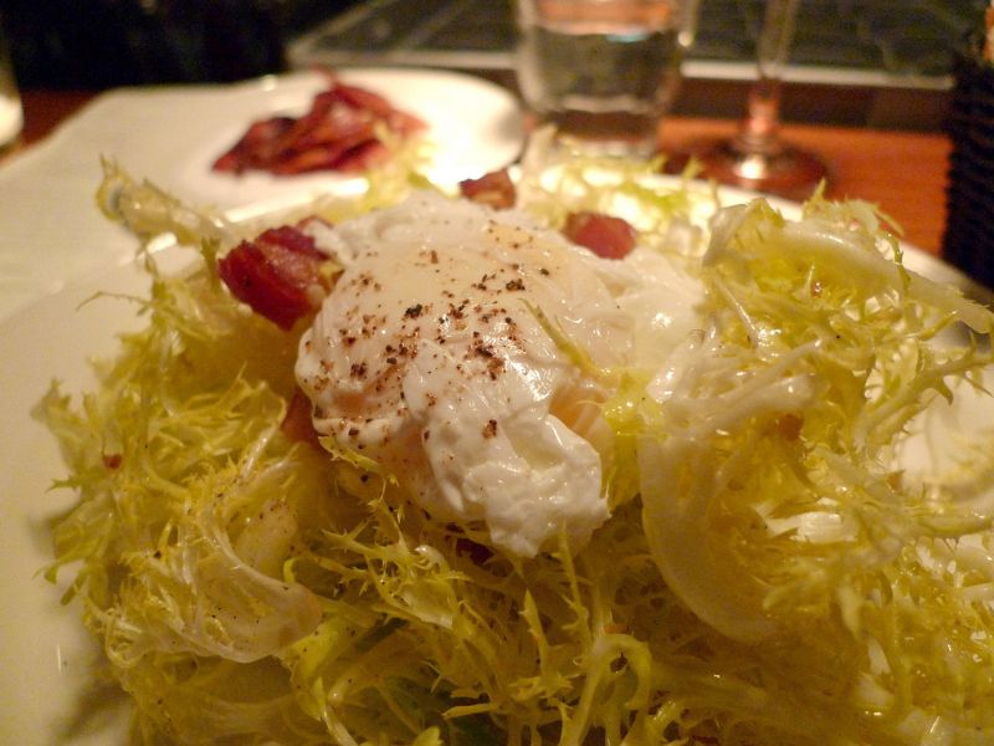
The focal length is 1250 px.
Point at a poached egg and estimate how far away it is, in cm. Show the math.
Position in the image: (486, 361)
Endpoints: (329, 294), (609, 432)
Apparent size = √((609 - 329)² + (432 - 294)²) = 312 px
Actual size ≈ 6.9 cm
Distance from the camera = focal length × actual size / apparent size = 1250 × 6.9 / 312 = 27.6 cm
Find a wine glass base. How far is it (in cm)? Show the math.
Position in the image: (757, 168)
Endpoints: (670, 158), (828, 178)
Apparent size = √((828 - 670)² + (178 - 158)²) = 159 px
Actual size ≈ 6.2 cm
Distance from the camera = focal length × actual size / apparent size = 1250 × 6.2 / 159 = 48.7 cm
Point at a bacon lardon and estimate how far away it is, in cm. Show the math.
Position in the image: (277, 274)
Endpoints: (219, 260), (328, 286)
Apparent size = √((328 - 219)² + (286 - 260)²) = 112 px
Actual size ≈ 2.7 cm
Distance from the camera = focal length × actual size / apparent size = 1250 × 2.7 / 112 = 30.1 cm
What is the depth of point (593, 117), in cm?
48.5
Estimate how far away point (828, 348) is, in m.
0.259
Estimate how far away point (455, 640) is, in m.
0.266
